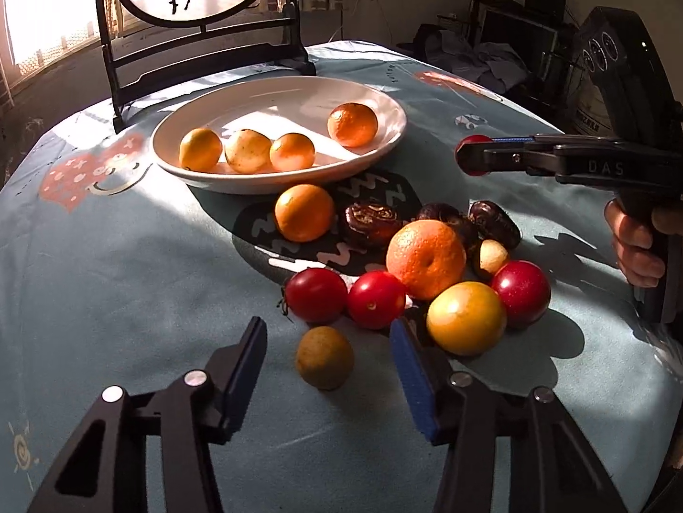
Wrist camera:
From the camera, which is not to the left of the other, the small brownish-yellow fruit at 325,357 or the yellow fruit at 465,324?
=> the yellow fruit
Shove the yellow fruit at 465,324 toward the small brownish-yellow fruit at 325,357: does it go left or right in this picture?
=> left
